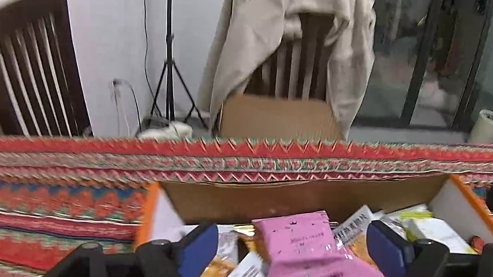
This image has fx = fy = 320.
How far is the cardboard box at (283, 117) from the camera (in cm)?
105.5
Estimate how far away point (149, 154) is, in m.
0.421
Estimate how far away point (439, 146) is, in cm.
53.5
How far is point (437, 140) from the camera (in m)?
2.105
